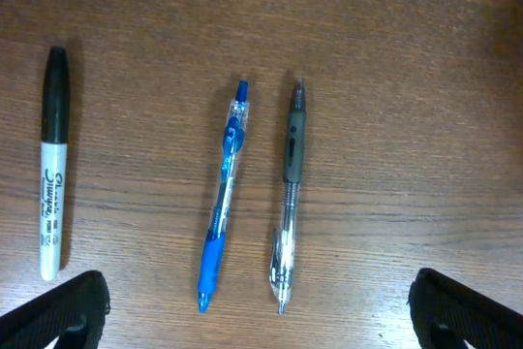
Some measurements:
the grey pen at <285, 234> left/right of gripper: right
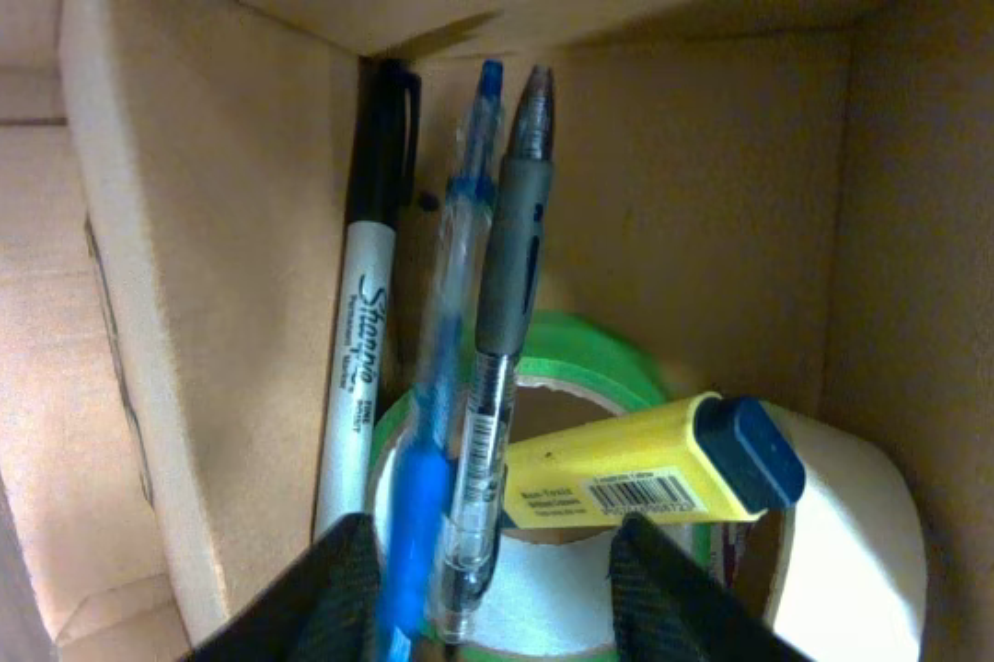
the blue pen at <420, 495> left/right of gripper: left
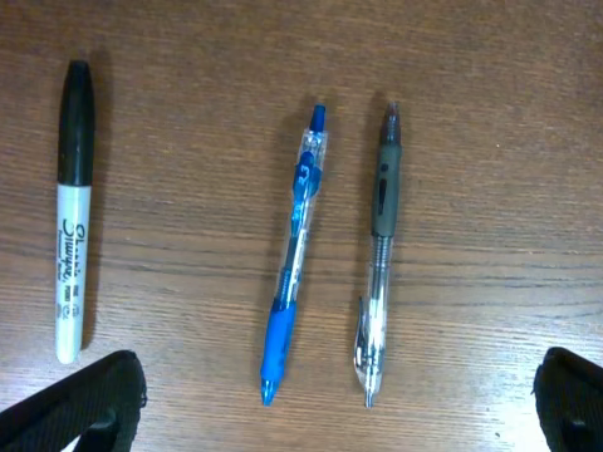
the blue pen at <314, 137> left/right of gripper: left
